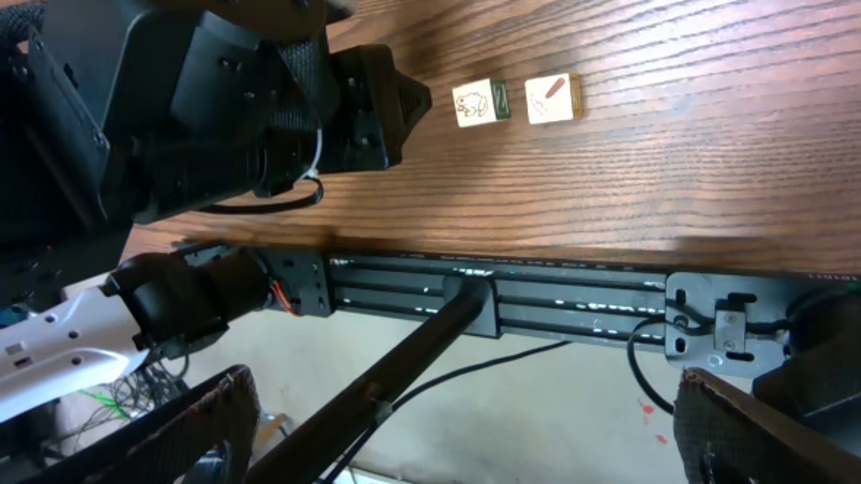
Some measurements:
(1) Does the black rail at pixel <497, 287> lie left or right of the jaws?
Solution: Right.
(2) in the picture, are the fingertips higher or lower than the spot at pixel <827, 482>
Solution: Higher.
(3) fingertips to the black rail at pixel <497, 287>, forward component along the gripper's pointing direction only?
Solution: 253 millimetres.
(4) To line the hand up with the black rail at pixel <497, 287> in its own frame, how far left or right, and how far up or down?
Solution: 26 millimetres to the right, then 137 millimetres down.
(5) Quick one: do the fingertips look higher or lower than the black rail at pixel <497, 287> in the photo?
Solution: Lower.
